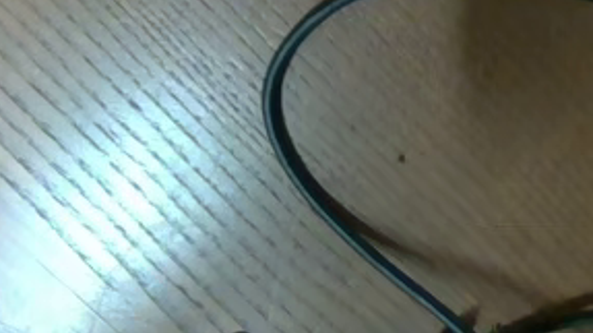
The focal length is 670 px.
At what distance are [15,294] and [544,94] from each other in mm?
179

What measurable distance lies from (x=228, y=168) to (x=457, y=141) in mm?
71

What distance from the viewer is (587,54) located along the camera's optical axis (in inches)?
7.50

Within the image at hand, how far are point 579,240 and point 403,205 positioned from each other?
0.057 metres

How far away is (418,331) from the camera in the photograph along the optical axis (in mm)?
220

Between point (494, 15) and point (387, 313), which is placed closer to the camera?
point (494, 15)

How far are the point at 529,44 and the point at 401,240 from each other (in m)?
0.072

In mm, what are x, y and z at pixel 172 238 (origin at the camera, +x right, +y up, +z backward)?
(-38, -23, -219)

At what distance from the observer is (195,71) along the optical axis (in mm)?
203

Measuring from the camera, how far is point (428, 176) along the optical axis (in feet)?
0.674

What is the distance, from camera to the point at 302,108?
0.666ft

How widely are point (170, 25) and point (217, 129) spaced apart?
33 millimetres

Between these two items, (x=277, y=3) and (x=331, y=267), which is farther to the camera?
(x=331, y=267)

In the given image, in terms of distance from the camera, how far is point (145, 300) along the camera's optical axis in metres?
0.226

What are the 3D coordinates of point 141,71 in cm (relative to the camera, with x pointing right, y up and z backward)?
(-4.5, 2.8, -20.4)

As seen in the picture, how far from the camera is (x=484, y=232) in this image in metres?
0.209

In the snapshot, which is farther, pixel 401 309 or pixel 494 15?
pixel 401 309

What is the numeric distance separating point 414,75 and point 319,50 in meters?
0.029

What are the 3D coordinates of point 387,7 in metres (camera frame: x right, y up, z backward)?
(0.027, 0.046, -0.192)

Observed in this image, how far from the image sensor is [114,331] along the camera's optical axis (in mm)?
230

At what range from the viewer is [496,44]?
7.56 inches
